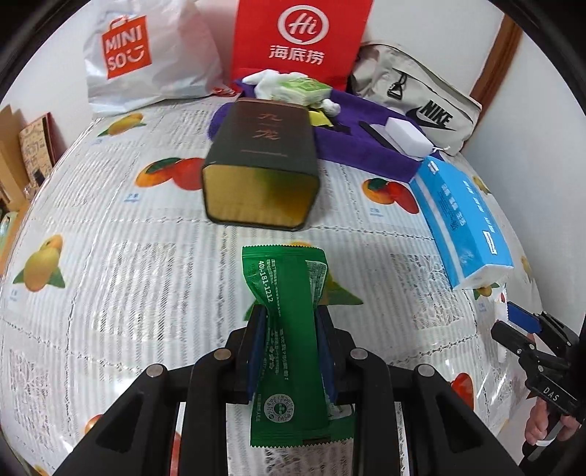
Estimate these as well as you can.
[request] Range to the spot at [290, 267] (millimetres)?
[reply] 124 millimetres.
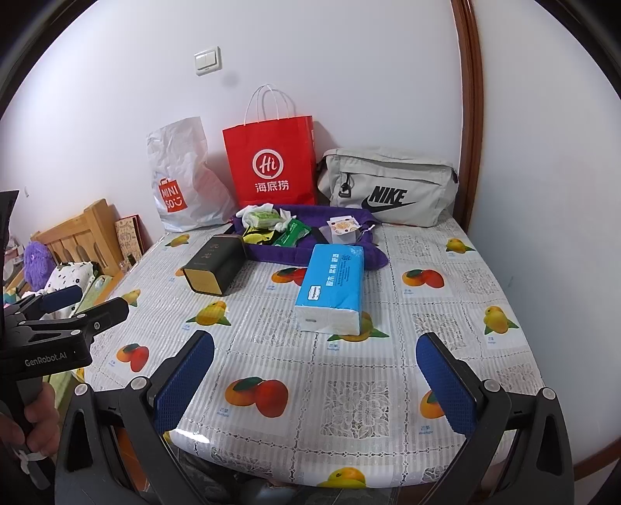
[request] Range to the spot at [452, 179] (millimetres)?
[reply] 563 millimetres.
